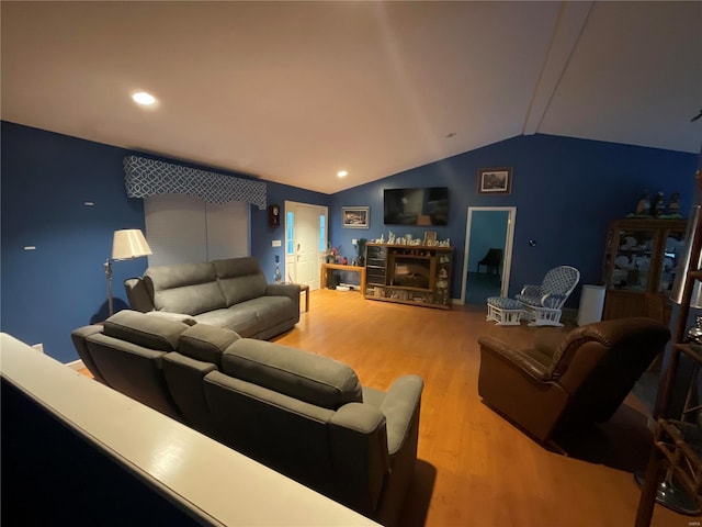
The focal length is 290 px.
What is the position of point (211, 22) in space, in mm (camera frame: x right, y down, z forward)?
(-819, -1409, 1702)

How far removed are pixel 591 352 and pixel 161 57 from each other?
3.15 metres

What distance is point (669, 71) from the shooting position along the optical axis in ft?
8.00

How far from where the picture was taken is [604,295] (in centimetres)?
417

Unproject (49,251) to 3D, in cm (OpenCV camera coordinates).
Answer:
(-263, -10, 254)

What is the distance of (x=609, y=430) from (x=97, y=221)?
185 inches

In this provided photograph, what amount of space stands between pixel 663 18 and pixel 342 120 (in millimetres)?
2525

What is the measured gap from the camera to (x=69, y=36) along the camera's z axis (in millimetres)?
1657

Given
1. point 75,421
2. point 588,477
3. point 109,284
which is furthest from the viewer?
point 109,284

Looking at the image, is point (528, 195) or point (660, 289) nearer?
point (660, 289)

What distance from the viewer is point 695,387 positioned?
1730mm

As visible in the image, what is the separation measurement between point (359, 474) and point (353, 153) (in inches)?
162

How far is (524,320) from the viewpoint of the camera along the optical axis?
183 inches

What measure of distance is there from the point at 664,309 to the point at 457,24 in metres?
3.30

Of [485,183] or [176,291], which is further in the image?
[485,183]

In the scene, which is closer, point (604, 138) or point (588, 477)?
point (588, 477)

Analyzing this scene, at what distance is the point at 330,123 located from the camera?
3.27 metres

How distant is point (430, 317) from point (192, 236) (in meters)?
3.68

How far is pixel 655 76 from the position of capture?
8.31 ft

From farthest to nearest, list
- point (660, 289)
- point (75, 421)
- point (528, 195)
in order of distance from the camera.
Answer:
point (528, 195)
point (660, 289)
point (75, 421)

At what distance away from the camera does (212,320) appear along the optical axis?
9.66 ft

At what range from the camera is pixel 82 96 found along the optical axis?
215 centimetres

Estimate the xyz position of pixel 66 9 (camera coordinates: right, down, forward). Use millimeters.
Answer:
(-1461, -1304, 1493)
